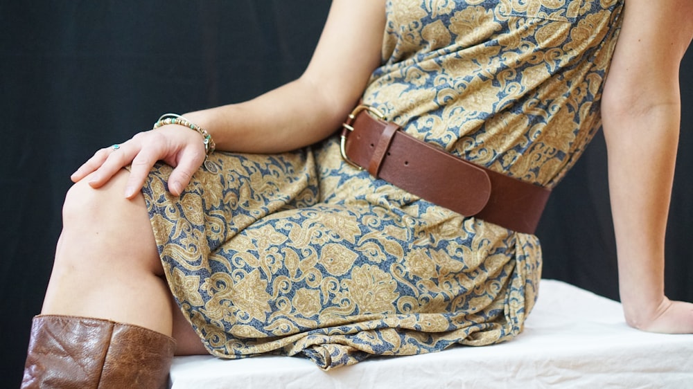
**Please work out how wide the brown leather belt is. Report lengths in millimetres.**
56 mm

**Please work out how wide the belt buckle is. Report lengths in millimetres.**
48 mm

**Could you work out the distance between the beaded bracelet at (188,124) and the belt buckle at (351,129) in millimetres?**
221 mm

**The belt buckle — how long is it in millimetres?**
69 mm

